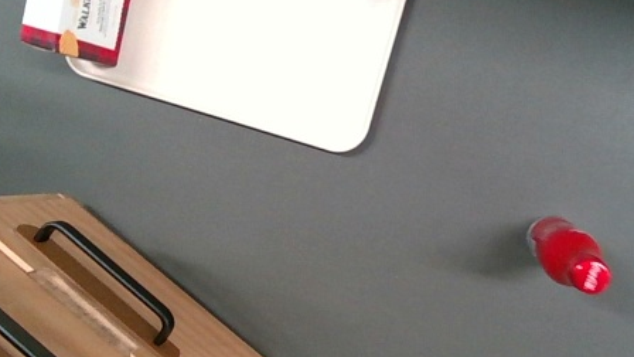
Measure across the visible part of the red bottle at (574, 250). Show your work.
Physical span: about 5.1 cm
Edges: (549, 276), (590, 235)
Span in pixels = sqrt((590 - 549)^2 + (276 - 235)^2) = 58 px
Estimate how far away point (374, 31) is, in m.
0.600
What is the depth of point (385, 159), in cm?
61.6
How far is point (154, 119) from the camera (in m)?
0.649
